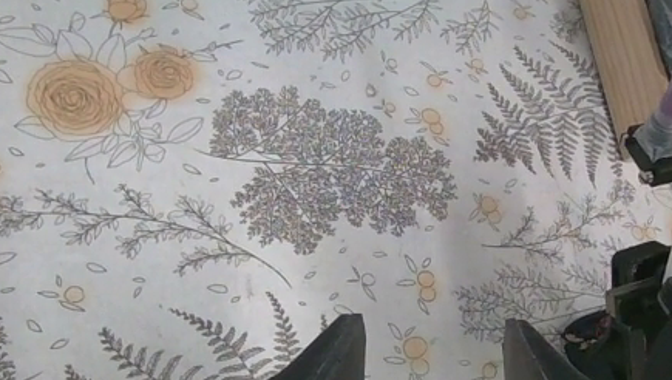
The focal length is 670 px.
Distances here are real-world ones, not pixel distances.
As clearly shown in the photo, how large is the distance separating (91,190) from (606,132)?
300 millimetres

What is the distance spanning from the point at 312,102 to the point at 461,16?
0.119 meters

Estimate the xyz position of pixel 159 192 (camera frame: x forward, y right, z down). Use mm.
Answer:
(325, -79, 2)

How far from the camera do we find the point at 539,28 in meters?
0.428

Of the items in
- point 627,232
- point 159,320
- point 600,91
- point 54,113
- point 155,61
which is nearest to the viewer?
point 159,320

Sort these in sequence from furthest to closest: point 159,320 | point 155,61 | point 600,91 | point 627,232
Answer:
point 600,91 > point 627,232 > point 155,61 > point 159,320

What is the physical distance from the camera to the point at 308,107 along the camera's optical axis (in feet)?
1.188

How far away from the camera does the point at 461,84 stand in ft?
1.296

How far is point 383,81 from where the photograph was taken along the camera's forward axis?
38.1cm

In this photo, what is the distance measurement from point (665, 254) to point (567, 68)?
21.5 cm

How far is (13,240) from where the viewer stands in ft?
0.992

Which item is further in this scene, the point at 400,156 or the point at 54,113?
the point at 400,156

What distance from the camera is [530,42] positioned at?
1.383 ft

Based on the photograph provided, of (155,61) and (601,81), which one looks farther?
(601,81)

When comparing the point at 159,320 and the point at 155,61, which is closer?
the point at 159,320

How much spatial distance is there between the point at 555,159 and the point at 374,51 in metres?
0.126

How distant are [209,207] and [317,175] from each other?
0.056 m

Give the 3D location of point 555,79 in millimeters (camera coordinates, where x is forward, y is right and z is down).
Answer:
(416, 141, -71)

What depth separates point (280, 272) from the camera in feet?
1.068

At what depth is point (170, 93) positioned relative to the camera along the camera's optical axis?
1.132 feet

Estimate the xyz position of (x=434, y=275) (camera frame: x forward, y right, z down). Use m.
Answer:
(0.346, 0.053, 0.045)

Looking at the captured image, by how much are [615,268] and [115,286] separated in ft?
0.698

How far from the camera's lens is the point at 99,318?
0.299 metres
